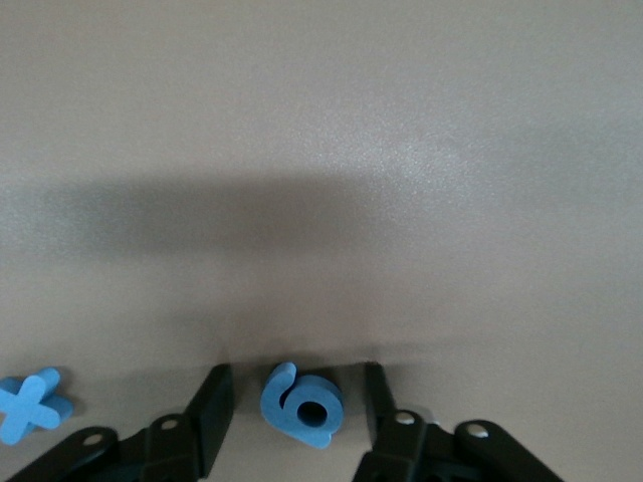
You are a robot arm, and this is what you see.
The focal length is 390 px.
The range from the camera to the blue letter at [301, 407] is 6in.
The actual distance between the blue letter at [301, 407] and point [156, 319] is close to 3in.
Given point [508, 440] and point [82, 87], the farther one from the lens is point [82, 87].
